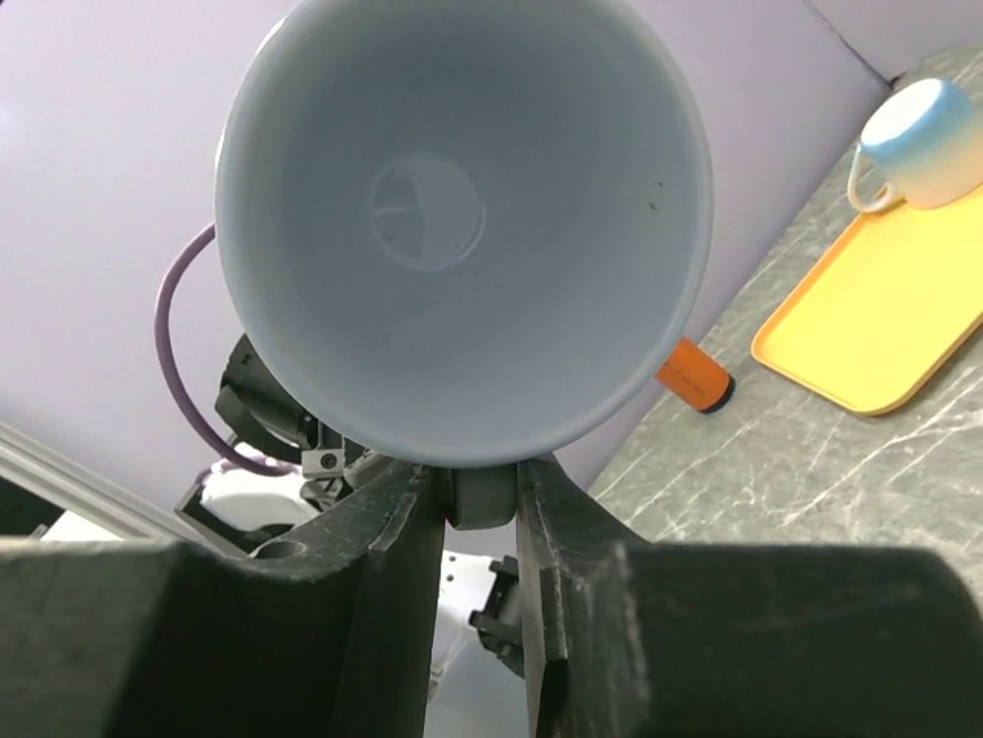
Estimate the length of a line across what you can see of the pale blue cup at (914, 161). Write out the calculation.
Real size ≈ 11.2 cm
Edges: (914, 83), (914, 206)
Size in pixels = 206 - 83 = 123 px
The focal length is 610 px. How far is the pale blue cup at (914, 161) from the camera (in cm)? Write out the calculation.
Distance from the camera = focal length · real size / size in pixels = 610 · 11.2 / 123 = 55.5 cm
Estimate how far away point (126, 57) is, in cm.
65.7
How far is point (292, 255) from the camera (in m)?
0.106
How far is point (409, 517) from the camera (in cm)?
8.9
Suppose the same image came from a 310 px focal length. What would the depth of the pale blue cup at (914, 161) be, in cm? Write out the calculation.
Distance from the camera = focal length · real size / size in pixels = 310 · 11.2 / 123 = 28.2 cm
